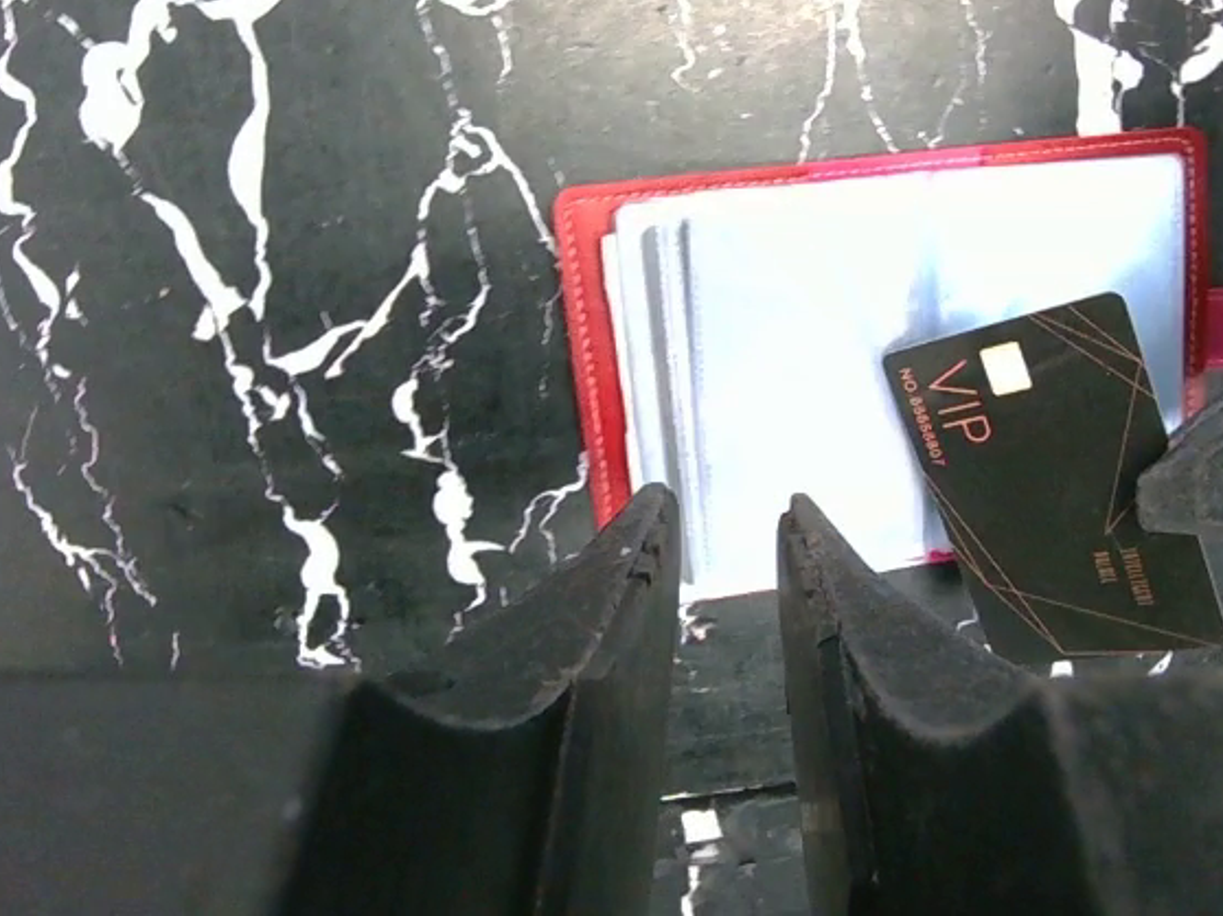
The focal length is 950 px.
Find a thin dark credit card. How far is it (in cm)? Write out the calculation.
Position in the image: (1024, 395)
Edges: (1002, 323), (1103, 652)
Span in pixels = √((1103 − 1002)² + (652 − 323)²) = 344 px
True span ≈ 8.0 cm
Distance = focal length × true span ÷ span in pixels = 950 × 8.0 ÷ 344 = 22.1 cm
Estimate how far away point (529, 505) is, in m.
0.229
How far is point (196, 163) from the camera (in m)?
0.198
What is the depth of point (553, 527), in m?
0.231
